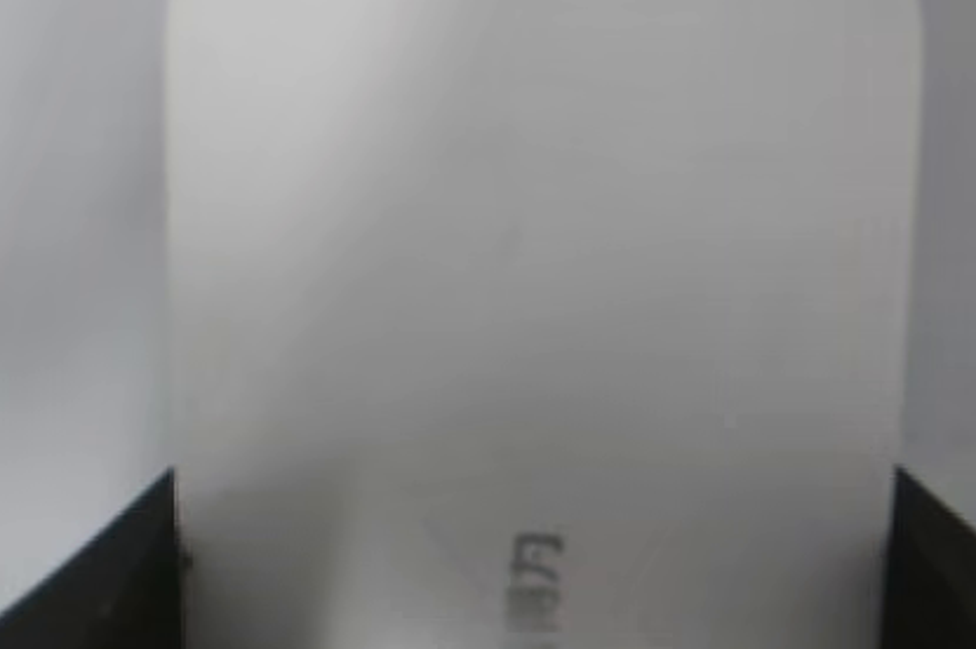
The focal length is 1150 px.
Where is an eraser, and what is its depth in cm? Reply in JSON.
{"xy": [532, 191], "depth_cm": 9.8}
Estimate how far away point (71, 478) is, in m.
0.14
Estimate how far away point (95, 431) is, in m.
0.13
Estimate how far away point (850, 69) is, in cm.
9.6
